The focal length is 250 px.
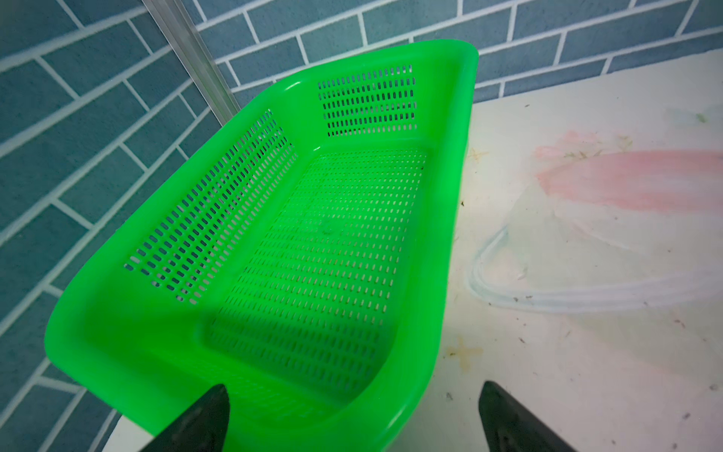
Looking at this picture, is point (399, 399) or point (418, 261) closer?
point (399, 399)

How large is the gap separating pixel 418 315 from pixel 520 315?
12.4 centimetres

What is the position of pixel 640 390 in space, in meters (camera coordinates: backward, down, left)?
(-0.143, 0.075, -0.164)

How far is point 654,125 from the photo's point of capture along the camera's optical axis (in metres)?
0.253

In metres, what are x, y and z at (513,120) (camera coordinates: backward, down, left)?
(-0.316, -0.147, -0.203)

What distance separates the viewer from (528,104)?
326 mm

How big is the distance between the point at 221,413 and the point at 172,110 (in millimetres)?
425

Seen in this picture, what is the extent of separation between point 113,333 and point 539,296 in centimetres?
32.1

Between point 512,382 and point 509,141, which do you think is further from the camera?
point 509,141

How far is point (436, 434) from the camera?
0.155 m

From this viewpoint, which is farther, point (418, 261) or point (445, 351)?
point (445, 351)

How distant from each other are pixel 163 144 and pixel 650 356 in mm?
515

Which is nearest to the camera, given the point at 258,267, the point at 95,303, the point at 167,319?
the point at 95,303

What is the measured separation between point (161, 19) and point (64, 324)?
15.53 inches

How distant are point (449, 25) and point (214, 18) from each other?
0.323 meters

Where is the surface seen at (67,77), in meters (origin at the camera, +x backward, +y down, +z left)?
(-0.260, -0.164, 0.291)

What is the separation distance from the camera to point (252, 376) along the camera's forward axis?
20.5cm

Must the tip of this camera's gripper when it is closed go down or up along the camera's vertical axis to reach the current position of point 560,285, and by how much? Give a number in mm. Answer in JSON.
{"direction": "up", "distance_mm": 24}

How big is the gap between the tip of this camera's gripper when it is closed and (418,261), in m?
0.061

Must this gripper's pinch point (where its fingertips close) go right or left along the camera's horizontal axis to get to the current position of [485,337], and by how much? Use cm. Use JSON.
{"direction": "right", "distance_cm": 9.6}

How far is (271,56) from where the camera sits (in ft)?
1.256

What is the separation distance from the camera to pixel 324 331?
0.213m

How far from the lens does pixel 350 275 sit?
0.241 metres

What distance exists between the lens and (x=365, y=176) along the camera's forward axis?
1.067 ft

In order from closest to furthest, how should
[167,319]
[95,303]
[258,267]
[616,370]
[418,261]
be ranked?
[418,261] → [616,370] → [95,303] → [167,319] → [258,267]

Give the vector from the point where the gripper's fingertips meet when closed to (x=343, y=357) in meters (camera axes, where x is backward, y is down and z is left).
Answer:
(-0.101, 0.029, 0.006)

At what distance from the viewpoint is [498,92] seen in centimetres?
37.8
